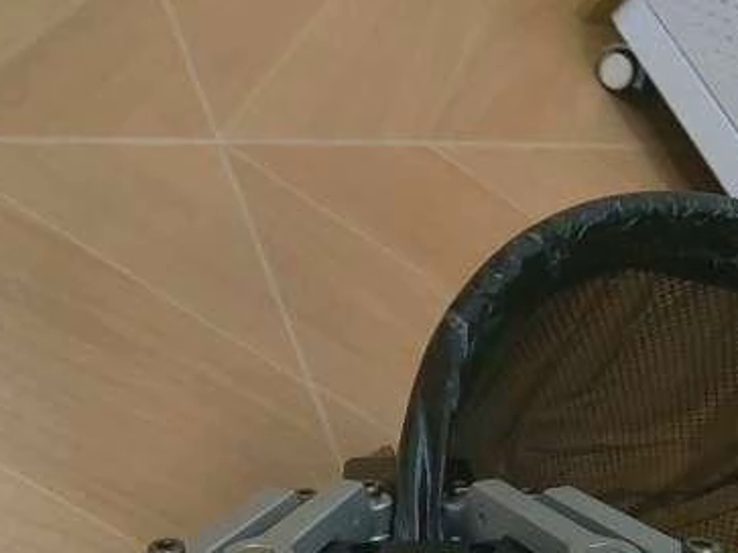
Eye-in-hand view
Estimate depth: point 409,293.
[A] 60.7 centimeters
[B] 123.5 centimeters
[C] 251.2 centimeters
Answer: A
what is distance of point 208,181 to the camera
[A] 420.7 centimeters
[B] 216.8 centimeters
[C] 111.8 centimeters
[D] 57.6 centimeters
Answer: D
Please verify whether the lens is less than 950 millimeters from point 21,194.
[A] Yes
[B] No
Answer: A
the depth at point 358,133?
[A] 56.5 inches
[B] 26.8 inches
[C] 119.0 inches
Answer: B
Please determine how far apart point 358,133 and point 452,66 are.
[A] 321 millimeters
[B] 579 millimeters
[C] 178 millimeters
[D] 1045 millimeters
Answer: C
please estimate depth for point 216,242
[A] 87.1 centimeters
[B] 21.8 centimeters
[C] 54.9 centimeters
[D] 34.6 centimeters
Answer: C
